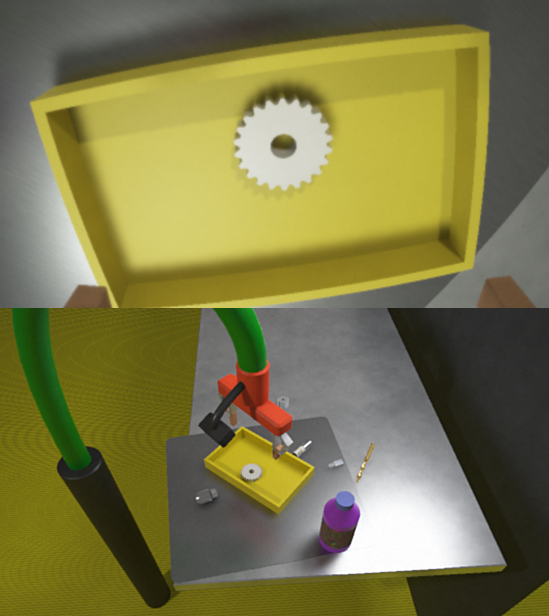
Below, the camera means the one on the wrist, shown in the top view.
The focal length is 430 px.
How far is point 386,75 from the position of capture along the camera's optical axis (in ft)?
0.615

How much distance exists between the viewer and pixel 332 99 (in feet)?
0.625

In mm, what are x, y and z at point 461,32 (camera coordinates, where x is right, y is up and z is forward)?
(76, 49, 161)

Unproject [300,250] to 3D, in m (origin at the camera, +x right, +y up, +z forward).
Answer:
(0.013, -0.050, 0.221)

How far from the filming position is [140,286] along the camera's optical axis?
8.77 inches

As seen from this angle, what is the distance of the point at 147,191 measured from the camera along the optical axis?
0.203 m

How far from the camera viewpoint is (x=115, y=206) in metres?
0.206

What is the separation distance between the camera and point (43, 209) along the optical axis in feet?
0.682

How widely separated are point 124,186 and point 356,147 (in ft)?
0.371

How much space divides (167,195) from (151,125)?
3.6 centimetres

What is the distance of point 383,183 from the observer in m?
0.209

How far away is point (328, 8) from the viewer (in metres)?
0.177

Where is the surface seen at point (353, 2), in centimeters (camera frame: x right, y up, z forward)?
(3.4, 6.5, 17.7)

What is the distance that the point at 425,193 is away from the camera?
0.697 ft
